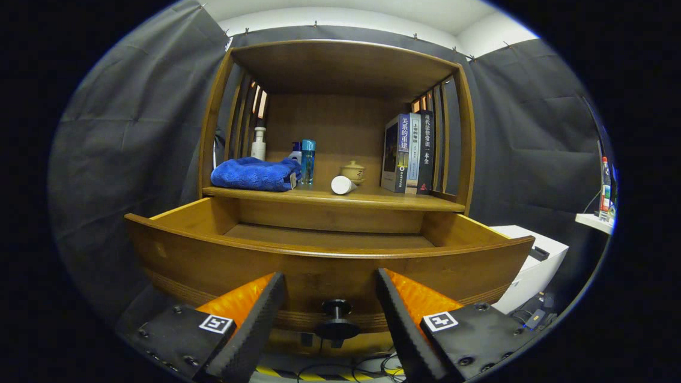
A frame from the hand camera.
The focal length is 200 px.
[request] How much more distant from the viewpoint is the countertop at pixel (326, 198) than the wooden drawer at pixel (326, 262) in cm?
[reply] About 20.7 cm further away.
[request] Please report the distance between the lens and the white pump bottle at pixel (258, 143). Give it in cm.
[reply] 55.9 cm or so.
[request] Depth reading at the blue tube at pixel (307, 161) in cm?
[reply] About 58.6 cm from the camera.
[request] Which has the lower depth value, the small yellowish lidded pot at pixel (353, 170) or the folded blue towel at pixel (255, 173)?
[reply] That's the folded blue towel.
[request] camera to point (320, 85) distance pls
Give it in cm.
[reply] Somewhere near 57.9 cm.
